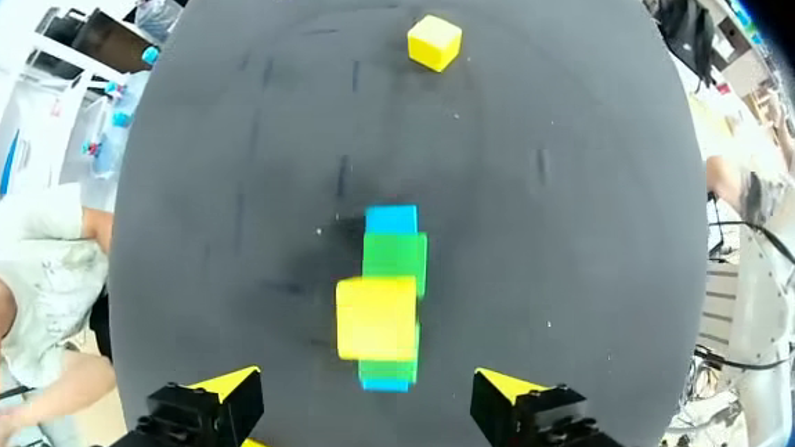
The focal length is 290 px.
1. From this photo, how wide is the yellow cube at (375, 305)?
approx. 30 millimetres
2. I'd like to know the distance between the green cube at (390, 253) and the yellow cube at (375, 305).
approx. 35 millimetres
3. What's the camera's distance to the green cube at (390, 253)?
approx. 138 millimetres
